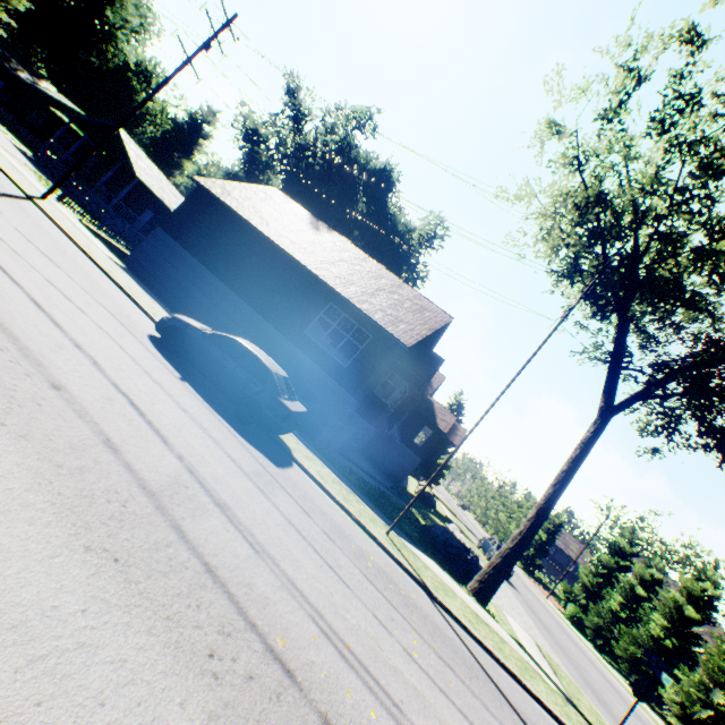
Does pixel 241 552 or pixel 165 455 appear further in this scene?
pixel 165 455

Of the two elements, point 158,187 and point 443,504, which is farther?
point 443,504

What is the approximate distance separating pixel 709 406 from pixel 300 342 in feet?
53.1

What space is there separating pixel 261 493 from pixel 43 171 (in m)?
33.7

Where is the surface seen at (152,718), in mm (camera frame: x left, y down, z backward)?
(1343, 2277, -2316)

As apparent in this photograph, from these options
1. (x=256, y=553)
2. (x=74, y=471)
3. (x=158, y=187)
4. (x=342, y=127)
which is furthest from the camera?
(x=342, y=127)

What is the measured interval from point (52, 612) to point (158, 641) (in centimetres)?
78

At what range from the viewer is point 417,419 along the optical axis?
1421 inches

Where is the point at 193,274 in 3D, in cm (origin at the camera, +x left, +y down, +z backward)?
(925, -479, -1980)

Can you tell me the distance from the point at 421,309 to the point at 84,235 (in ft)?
54.6

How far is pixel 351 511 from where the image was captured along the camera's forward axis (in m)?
9.80

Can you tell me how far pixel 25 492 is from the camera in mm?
3014

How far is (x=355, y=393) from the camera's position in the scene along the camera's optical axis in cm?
1712

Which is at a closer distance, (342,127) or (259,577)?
(259,577)

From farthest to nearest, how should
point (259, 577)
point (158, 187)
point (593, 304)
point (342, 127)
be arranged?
point (342, 127)
point (158, 187)
point (593, 304)
point (259, 577)

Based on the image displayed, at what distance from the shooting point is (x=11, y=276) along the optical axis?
6465 mm

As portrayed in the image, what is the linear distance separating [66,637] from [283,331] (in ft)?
54.0

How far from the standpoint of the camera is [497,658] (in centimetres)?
855

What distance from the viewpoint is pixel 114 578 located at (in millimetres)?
2957

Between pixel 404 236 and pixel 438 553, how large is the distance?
36690 millimetres

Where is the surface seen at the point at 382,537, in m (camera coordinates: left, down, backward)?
(-0.54, 4.77, -9.88)

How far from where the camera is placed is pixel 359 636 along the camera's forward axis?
4.97 m

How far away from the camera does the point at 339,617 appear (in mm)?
4977
